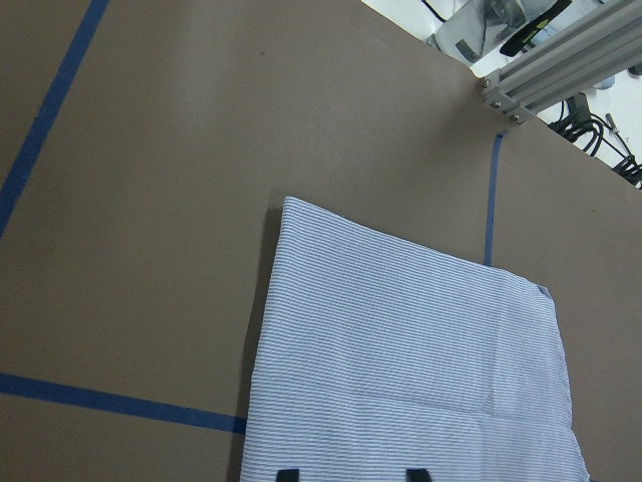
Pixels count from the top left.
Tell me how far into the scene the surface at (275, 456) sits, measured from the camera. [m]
0.31
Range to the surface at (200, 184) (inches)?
13
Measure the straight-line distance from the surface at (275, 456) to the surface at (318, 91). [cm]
29
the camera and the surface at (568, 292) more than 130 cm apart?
nope
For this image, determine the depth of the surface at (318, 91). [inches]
16
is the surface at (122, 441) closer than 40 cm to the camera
yep
